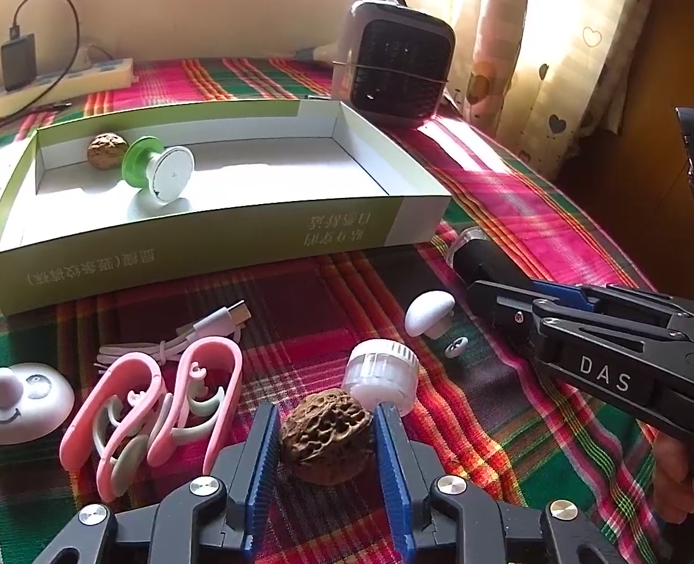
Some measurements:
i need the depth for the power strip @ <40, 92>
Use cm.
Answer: 28.6 cm.
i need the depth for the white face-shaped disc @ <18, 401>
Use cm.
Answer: 8.3 cm.
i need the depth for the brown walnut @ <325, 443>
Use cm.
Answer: 10.3 cm.
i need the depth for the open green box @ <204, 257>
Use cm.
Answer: 16.0 cm.
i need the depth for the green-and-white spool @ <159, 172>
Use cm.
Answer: 18.1 cm.
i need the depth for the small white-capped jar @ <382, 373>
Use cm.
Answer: 12.4 cm.
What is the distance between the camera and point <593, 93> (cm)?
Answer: 71.9 cm.
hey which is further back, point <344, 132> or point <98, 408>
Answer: Point <344, 132>.
